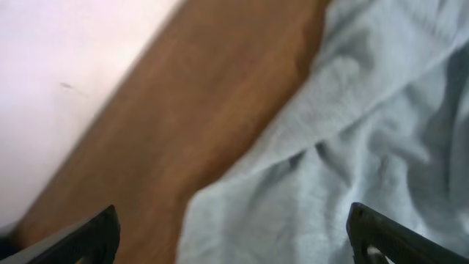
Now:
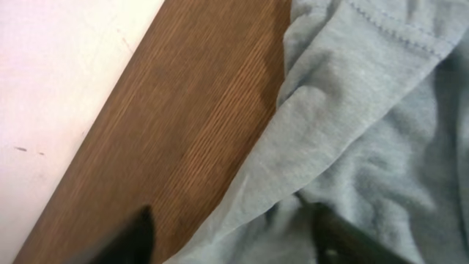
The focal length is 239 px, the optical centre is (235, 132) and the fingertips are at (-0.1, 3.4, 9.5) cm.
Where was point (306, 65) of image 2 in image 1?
[346, 37]
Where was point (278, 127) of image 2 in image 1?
[313, 89]
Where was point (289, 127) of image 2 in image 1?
[323, 89]
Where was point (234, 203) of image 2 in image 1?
[270, 145]
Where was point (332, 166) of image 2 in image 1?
[355, 123]
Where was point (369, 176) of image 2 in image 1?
[382, 134]
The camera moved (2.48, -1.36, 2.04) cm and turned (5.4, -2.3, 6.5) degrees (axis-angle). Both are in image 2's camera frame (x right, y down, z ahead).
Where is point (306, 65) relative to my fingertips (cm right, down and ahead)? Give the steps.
Match in image 1: (346, 37)
Lens distortion: small
With the camera's turn undone = (346, 37) rotated by (-5.4, 2.3, -6.5) degrees = (344, 49)
Parallax in x = 344 - 306 = 38 px
Pixels from centre = 344 - 235 = 109 px
Depth = (focal length * move right - pixels from centre * move ahead) / parallax = (239 * 2.48 - 109 * 2.04) / 38 = (592.72 - 222.36) / 38 = 370.36 / 38 = 9.7 cm
Right of the camera = (x - centre x) * depth / focal length = (306 - 235) * 9.7 / 239 = 2.9 cm
Down from the camera = (y - centre y) * depth / focal length = (65 - 132) * 9.7 / 239 = -2.7 cm
Offset = (right, down, depth) - fingertips = (2.9, -2.7, 9.7) - (-0.1, 3.4, 9.5) = (3.0, -6.1, 0.2) cm
Is that point where the fingertips would close? no
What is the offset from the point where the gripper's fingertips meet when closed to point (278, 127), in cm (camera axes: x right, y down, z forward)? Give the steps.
Match in image 1: (313, 89)
Lens distortion: small
With the camera's turn undone = (313, 89) rotated by (-5.4, 2.3, -6.5) degrees = (318, 102)
Parallax in x = 318 - 278 = 40 px
Pixels from centre = 318 - 235 = 83 px
Depth = (focal length * move right - pixels from centre * move ahead) / parallax = (239 * 2.48 - 83 * 2.04) / 40 = (592.72 - 169.32) / 40 = 423.4 / 40 = 10.6 cm
Right of the camera = (x - centre x) * depth / focal length = (278 - 235) * 10.6 / 239 = 1.9 cm
Down from the camera = (y - centre y) * depth / focal length = (127 - 132) * 10.6 / 239 = -0.2 cm
Offset = (right, down, depth) - fingertips = (1.9, -0.2, 10.6) - (-0.1, 3.4, 9.5) = (2.0, -3.6, 1.1) cm
Is that point where the fingertips would close? no
